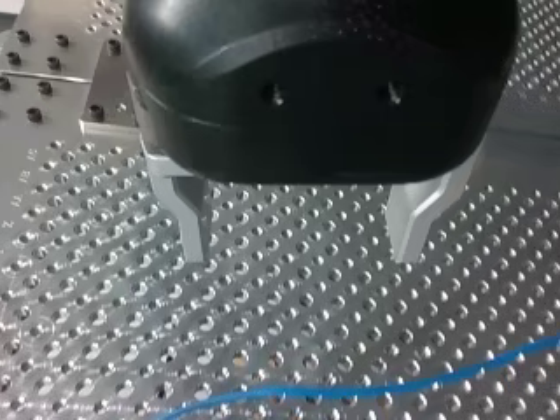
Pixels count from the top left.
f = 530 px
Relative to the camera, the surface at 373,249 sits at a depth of 35.7 centimeters.
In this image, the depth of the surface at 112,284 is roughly 30.6 centimeters.
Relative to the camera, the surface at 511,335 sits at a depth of 33.6 centimeters.
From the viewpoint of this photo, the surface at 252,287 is 32.3 centimeters away.
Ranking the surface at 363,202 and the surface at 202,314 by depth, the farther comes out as the surface at 363,202.
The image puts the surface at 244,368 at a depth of 28.9 centimeters.
